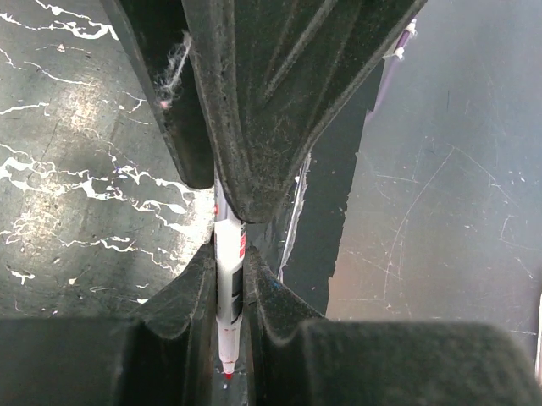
The camera sees the spot at (x=539, y=245) at a depth of 48.4 cm.
The camera sees the spot at (x=494, y=307) at a depth of 44.1 cm.
The camera sees the spot at (x=460, y=93) at a depth of 45.5 cm.
The camera sees the spot at (x=463, y=65) at a depth of 46.3 cm.
The camera sees the spot at (x=450, y=188) at a depth of 43.3 cm.
The camera sees the spot at (x=537, y=338) at a depth of 46.3 cm.
The picture puts the spot at (x=333, y=277) at a depth of 35.9 cm.
